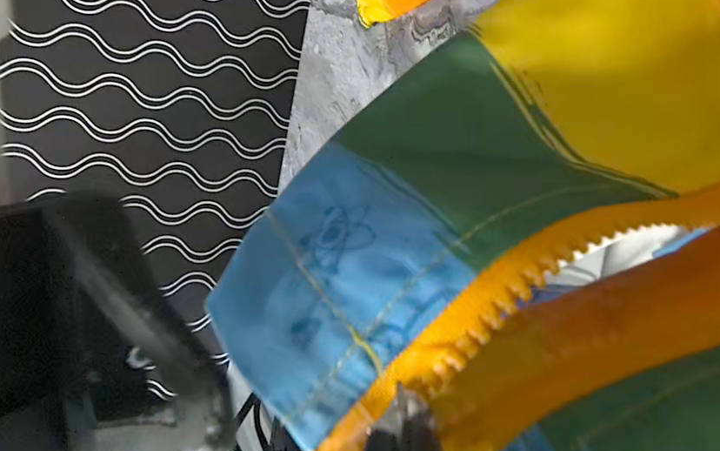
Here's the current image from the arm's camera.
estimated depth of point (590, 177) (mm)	132
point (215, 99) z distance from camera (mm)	679
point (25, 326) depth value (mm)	166
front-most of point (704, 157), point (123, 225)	point (704, 157)
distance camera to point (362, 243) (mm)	127
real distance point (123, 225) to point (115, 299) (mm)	26
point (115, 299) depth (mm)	141
